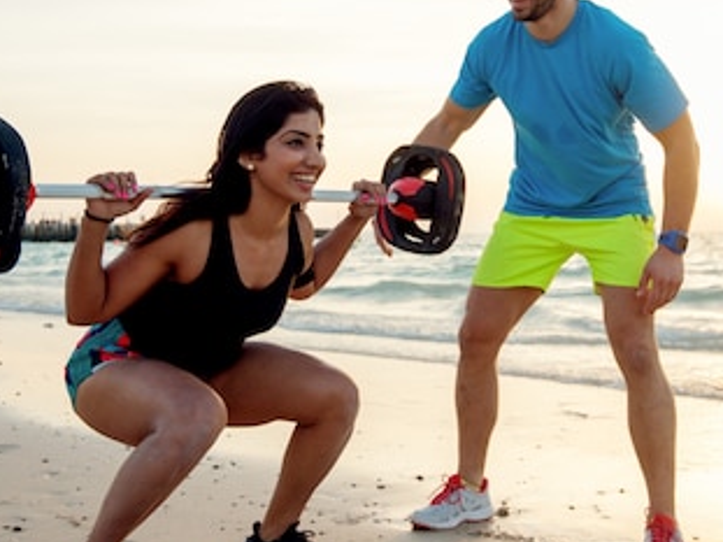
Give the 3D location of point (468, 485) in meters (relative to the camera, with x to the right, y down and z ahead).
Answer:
(0.38, 0.76, 4.08)

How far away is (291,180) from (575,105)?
44.3 inches

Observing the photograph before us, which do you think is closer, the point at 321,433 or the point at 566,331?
the point at 321,433

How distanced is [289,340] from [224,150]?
8.28 meters

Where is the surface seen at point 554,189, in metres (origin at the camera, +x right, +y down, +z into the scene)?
(0.66, -0.28, 3.88)

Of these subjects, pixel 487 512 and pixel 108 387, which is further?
pixel 487 512

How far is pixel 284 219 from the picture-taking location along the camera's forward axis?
3247 mm

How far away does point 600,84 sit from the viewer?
367cm

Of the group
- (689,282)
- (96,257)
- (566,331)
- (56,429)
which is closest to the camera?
(96,257)

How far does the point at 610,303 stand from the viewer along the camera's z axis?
12.1 feet

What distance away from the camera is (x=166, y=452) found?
288 centimetres

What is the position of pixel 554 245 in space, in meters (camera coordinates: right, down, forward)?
(0.66, -0.09, 3.91)

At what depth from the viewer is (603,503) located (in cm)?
443

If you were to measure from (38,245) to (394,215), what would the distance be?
55.3 metres

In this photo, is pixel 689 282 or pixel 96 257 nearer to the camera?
pixel 96 257

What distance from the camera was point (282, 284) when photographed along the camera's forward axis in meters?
3.22

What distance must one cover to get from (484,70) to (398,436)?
2395 millimetres

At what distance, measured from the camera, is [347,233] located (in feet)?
11.6

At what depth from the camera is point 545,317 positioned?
47.0 feet

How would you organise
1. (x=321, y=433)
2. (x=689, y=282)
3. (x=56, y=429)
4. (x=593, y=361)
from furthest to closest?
1. (x=689, y=282)
2. (x=593, y=361)
3. (x=56, y=429)
4. (x=321, y=433)

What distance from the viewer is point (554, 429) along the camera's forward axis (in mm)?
6116

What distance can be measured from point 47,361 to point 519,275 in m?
5.76

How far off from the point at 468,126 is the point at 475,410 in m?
1.03
